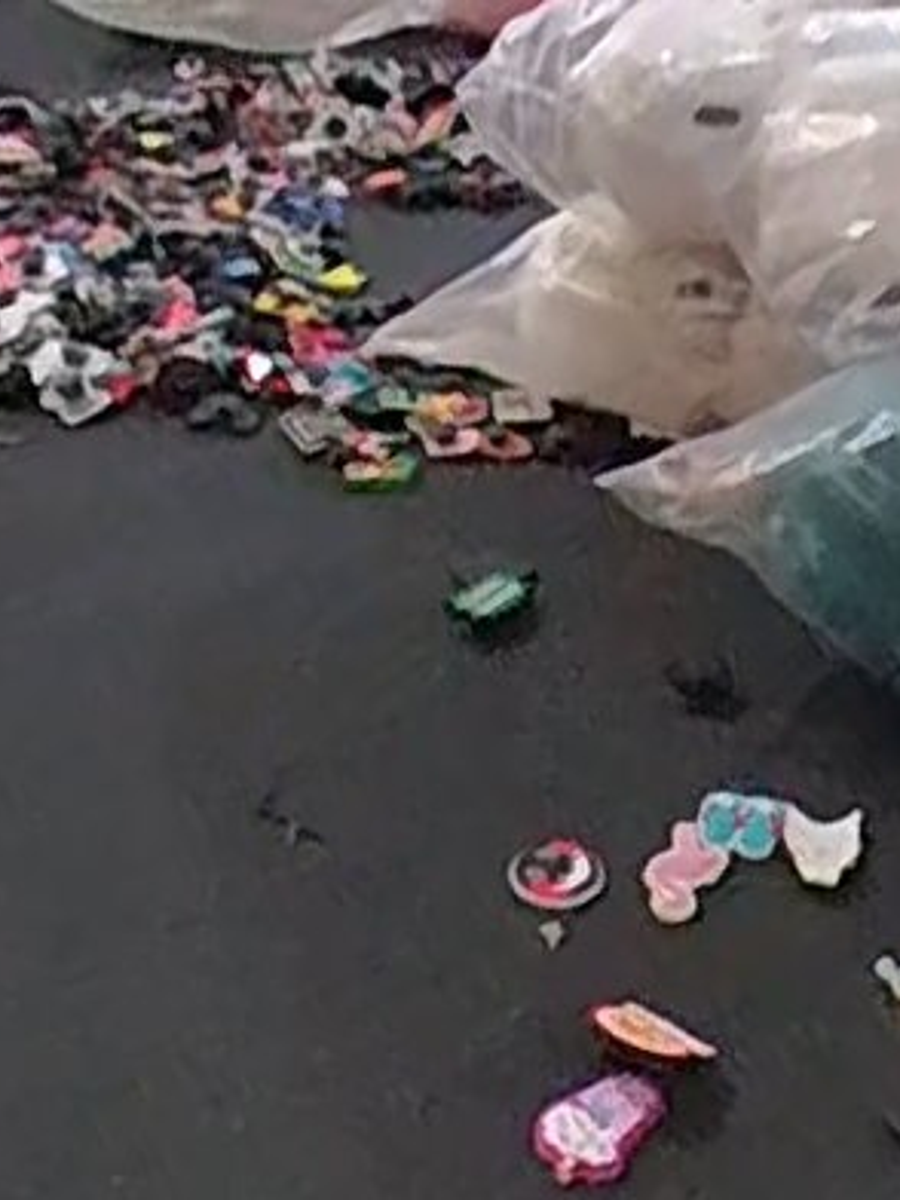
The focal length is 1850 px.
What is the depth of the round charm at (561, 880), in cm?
50.5
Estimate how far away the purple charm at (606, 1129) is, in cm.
42.9
